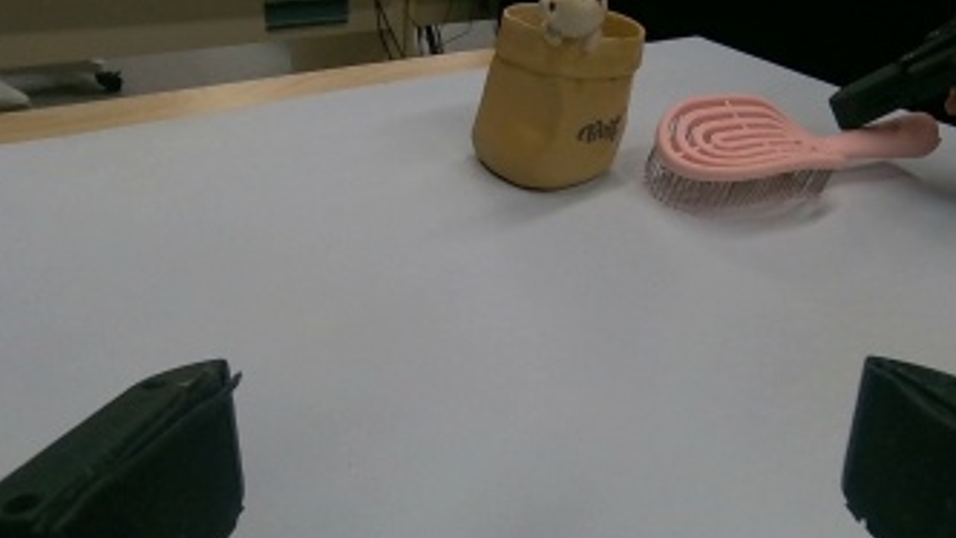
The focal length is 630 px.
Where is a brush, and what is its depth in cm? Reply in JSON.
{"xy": [727, 148], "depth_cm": 34.3}
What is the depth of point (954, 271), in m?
0.32
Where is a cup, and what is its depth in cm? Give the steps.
Location: (557, 99)
Opposite edges: (489, 75), (626, 109)
Size in the image = √((626 − 489)² + (109 − 75)²) = 141 px
Actual size ≈ 7.4 cm
Depth = focal length × actual size / size in the image = 630 × 7.4 / 141 = 33.1 cm
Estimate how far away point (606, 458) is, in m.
0.20
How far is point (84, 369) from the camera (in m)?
0.20
